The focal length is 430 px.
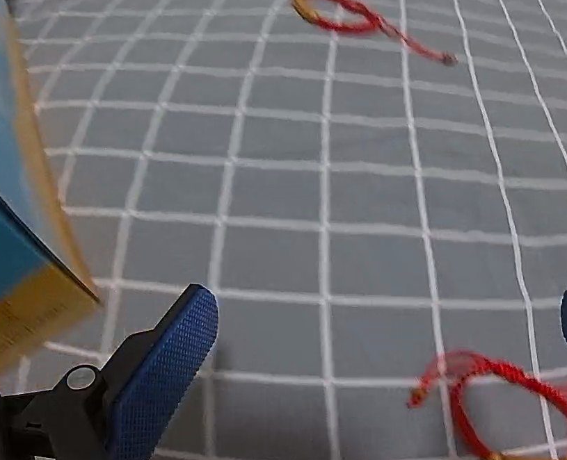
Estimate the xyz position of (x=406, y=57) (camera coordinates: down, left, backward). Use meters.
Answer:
(-0.120, -0.082, -0.269)

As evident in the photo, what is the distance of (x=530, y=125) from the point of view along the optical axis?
23.6 centimetres

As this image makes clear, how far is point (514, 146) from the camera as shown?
228 millimetres

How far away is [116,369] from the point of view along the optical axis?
8.3 centimetres

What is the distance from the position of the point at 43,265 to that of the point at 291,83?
18.2cm

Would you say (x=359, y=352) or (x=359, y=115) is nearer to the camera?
(x=359, y=352)

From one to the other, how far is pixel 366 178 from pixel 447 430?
132 millimetres

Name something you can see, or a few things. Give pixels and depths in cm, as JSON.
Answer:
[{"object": "grey checked bedspread", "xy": [322, 148], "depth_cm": 23.1}]

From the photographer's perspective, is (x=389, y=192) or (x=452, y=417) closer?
(x=452, y=417)

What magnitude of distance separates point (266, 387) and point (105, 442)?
0.355 ft

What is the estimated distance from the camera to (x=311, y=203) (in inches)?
8.38

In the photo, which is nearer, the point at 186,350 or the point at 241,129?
the point at 186,350

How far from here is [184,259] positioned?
0.657 feet

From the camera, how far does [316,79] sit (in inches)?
10.18

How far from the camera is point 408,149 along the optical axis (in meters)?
0.229

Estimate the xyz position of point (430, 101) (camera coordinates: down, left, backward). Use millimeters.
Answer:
(-80, -91, -247)

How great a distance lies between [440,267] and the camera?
0.638 ft

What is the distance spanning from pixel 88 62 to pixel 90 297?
0.599ft
